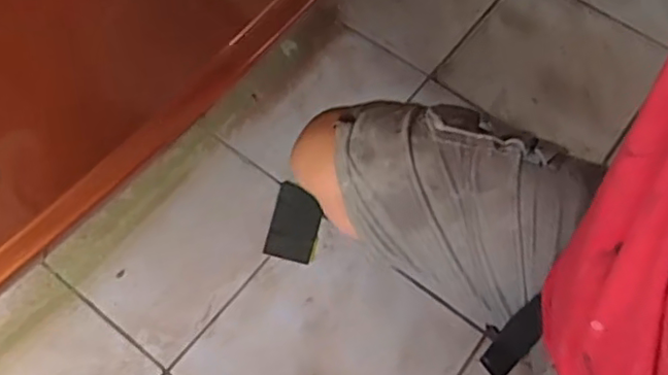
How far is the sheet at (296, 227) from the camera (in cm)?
92.5
